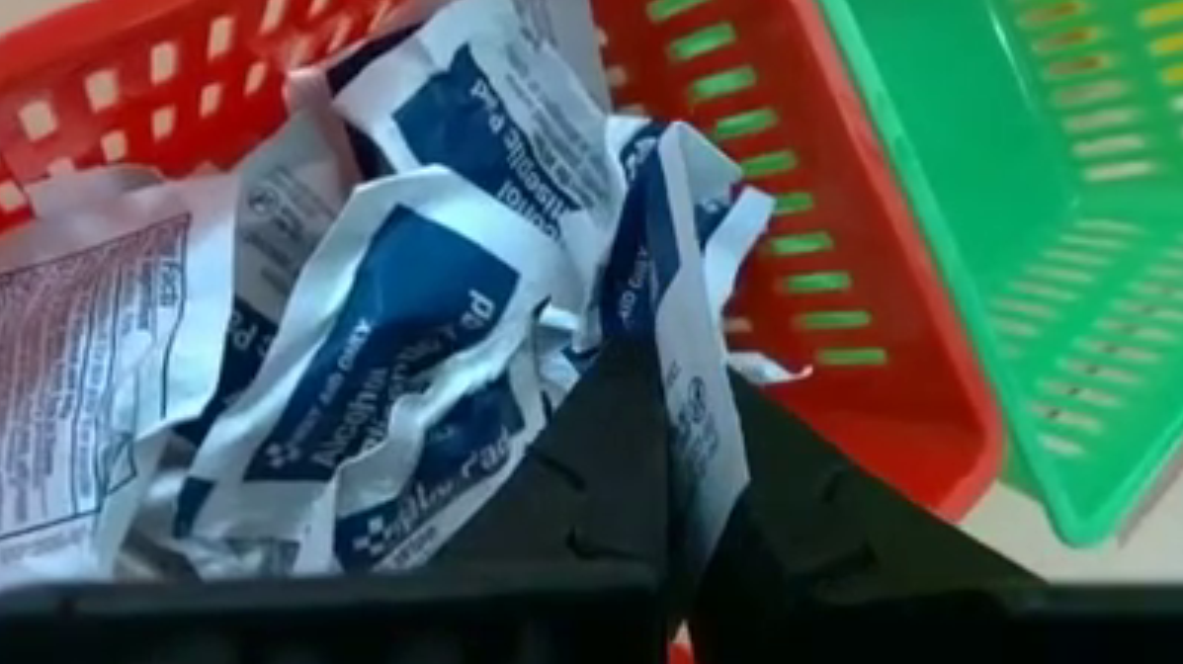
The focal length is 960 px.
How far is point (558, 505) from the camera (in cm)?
6.7
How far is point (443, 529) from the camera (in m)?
0.109
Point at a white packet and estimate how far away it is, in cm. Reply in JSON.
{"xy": [434, 274], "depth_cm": 10.9}
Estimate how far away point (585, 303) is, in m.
0.117
